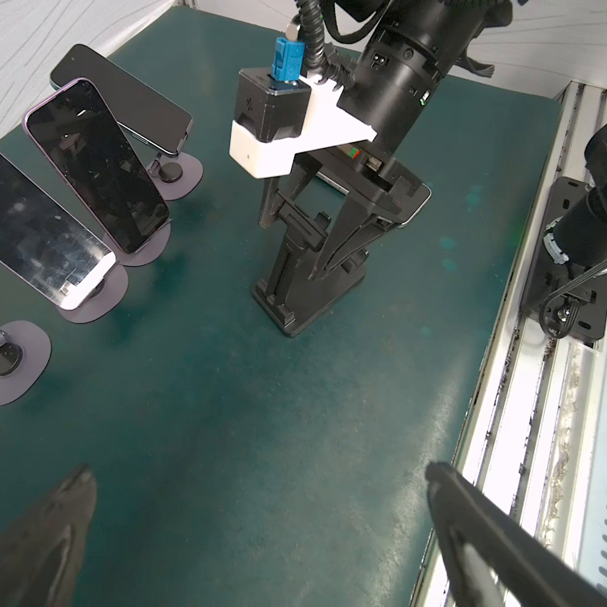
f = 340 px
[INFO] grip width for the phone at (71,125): 0.067 metres.
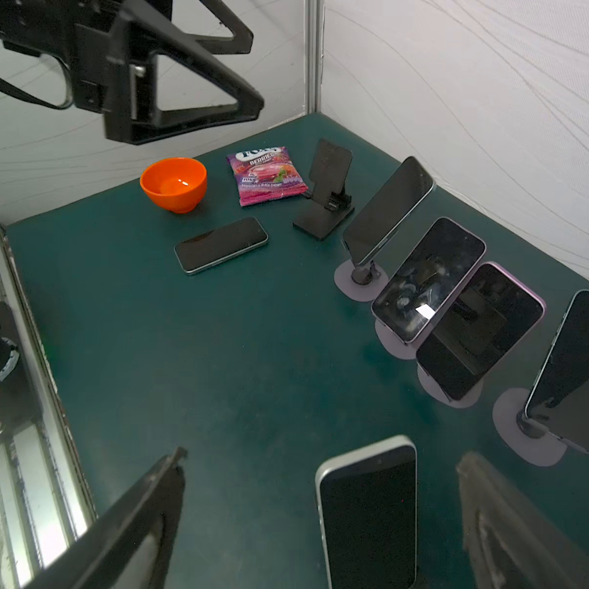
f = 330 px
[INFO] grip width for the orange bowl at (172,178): 0.116 metres.
